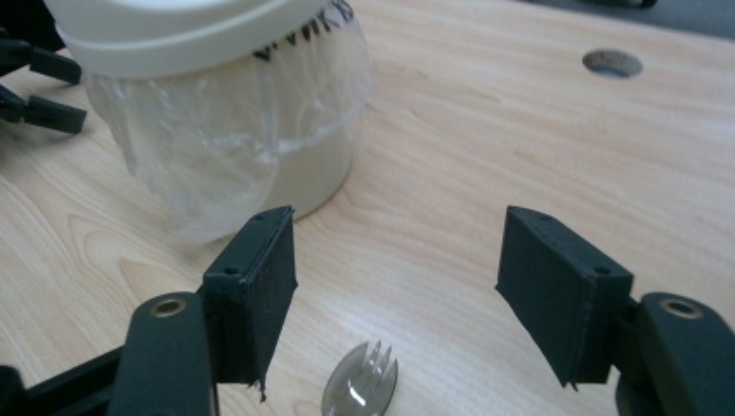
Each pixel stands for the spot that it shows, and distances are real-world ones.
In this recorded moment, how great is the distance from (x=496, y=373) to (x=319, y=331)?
0.308 ft

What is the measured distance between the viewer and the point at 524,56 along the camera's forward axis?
0.360 metres

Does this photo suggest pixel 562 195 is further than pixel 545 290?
Yes

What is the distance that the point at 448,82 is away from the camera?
0.344m

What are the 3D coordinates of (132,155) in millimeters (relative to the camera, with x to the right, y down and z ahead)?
(-126, -28, 201)

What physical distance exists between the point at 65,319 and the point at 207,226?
0.348 ft

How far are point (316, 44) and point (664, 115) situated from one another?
10.93 inches

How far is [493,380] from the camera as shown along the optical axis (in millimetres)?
184

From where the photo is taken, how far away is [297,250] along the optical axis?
242 mm

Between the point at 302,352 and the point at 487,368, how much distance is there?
0.096 meters

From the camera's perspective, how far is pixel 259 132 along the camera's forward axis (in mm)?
183

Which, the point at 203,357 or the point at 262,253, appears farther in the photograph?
the point at 262,253

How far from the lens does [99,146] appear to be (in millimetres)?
331

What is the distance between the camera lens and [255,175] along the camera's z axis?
7.72 inches

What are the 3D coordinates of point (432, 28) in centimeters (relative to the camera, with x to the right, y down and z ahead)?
(7.2, -19.5, 41.0)

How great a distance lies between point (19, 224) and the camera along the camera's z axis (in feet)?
0.919

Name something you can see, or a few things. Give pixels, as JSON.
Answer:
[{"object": "clear plastic liner", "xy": [217, 148]}]
